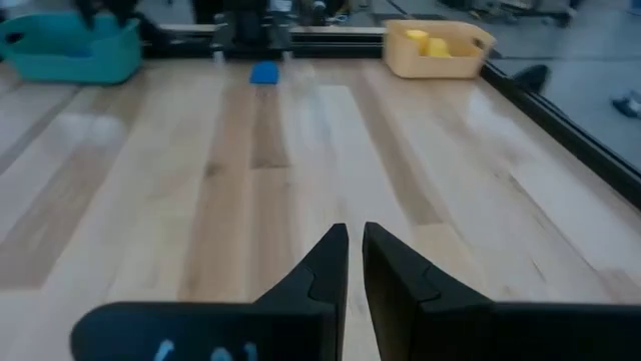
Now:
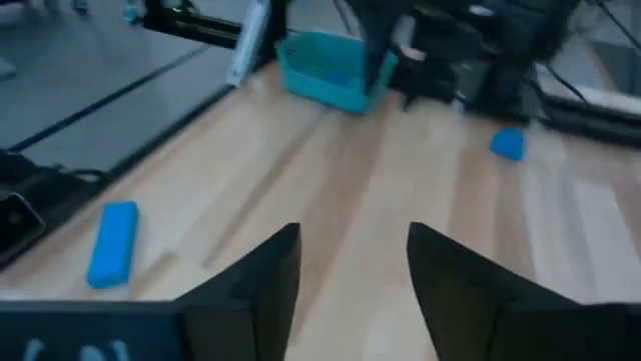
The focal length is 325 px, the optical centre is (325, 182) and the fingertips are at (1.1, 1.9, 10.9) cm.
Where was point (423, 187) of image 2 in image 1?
[186, 125]
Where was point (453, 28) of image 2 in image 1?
out of view
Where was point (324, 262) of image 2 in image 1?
[83, 208]
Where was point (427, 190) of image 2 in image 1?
[190, 126]
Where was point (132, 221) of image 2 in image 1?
out of view
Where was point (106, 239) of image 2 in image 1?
out of view
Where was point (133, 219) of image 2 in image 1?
out of view
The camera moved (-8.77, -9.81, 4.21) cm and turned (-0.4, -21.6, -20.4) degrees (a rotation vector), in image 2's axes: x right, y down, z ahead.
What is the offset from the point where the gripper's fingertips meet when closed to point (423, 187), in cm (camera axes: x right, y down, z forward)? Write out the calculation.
In image 1: (186, 125)
Lens distortion: small
Corrected for the turn = (186, 125) rotated by (0.4, 21.6, 20.4) degrees = (340, 106)
Shift in x = 340 - 423 = -83 px
Pixels from centre = 340 - 325 = 15 px
Depth = (focal length * move right - pixels from centre * move ahead) / shift = (325 * (-8.77) - 15 * 4.21) / (-83) = (-2850.25 - 63.15) / (-83) = -2913.4 / (-83) = 35.1 cm
Right of the camera = (x - centre x) * depth / focal length = (423 - 325) * 35.1 / 325 = 10.6 cm
Down from the camera = (y - centre y) * depth / focal length = (187 - 182) * 35.1 / 325 = 0.5 cm
Offset = (right, down, depth) - fingertips = (10.6, 0.5, 35.1) - (1.1, 1.9, 10.9) = (9.5, -1.4, 24.2) cm
Between the fingers? no
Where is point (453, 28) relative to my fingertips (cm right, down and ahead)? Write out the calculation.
In image 1: out of view, so can't triangulate
Depth by eye ~ 27.0 cm
Right of the camera = (x - centre x) * depth / focal length = (453 - 325) * 27.0 / 325 = 10.6 cm
Down from the camera = (y - centre y) * depth / focal length = (28 - 182) * 27.0 / 325 = -12.8 cm
Offset = (right, down, depth) - fingertips = (10.6, -12.8, 27.0) - (1.1, 1.9, 10.9) = (9.5, -14.7, 16.1) cm
Between the fingers? no
